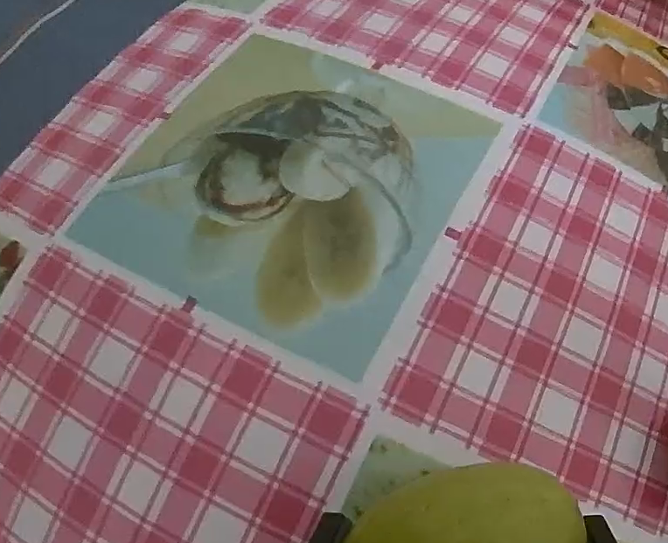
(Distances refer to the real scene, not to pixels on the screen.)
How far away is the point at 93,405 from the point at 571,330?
0.468 ft

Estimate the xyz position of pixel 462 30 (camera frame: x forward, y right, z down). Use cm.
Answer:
(21.5, 5.0, -10.8)

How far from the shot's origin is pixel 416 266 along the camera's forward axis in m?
0.160

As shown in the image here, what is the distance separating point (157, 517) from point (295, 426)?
4.5cm

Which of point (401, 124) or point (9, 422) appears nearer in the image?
point (9, 422)

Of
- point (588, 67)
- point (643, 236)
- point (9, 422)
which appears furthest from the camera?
point (588, 67)

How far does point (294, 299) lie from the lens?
0.155m

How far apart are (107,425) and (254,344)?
0.048m

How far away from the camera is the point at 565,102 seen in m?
0.196

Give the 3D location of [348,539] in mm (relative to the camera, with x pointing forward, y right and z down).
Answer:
(92, 1, 50)

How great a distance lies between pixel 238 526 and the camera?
12.4 cm

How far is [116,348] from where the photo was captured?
0.484 feet

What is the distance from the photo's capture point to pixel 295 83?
198 millimetres

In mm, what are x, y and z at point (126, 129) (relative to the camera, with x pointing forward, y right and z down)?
(189, -80, -56)

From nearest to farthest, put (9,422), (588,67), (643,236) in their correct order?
(9,422) → (643,236) → (588,67)

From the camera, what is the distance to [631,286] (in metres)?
0.158

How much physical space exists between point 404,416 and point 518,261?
0.062m

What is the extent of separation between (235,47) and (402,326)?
140 mm

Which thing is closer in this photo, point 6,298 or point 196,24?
point 6,298

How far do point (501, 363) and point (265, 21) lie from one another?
0.175 metres

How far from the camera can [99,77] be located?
0.205 m

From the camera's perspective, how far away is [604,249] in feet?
0.540

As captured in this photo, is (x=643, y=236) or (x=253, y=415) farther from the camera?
(x=643, y=236)
